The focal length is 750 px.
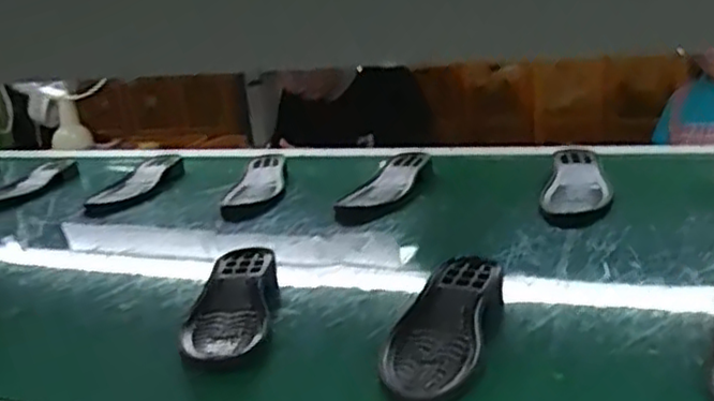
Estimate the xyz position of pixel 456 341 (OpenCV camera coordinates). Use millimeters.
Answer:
(79, 112, 601)

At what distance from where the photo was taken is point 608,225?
33.09 inches

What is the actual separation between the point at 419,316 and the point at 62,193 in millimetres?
874

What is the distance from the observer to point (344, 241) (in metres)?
1.28

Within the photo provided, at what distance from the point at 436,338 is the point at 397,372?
2.15 inches

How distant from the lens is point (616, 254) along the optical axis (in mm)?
752

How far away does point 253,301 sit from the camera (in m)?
0.70

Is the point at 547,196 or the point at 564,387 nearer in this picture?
the point at 564,387

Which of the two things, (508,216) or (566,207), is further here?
(508,216)

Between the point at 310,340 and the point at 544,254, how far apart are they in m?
0.28

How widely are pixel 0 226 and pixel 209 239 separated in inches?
14.99

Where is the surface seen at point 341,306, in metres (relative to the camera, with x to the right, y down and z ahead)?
(-0.015, 0.099, 0.710)

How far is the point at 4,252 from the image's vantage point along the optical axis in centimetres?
188.3

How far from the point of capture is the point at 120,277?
72.20 inches

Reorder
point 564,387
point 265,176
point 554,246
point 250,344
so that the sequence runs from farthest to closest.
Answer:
point 265,176
point 554,246
point 250,344
point 564,387

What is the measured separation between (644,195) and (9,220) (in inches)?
38.30

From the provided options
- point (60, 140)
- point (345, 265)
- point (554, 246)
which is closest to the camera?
point (554, 246)

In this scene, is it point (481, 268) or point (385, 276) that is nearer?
point (481, 268)

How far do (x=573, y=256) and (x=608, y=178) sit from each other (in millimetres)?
243

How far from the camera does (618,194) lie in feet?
3.03

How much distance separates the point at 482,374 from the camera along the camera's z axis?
1.825 feet

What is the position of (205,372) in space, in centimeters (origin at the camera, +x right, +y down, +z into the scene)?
(-12.3, 14.0, 61.3)

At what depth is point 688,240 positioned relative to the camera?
77.4 cm
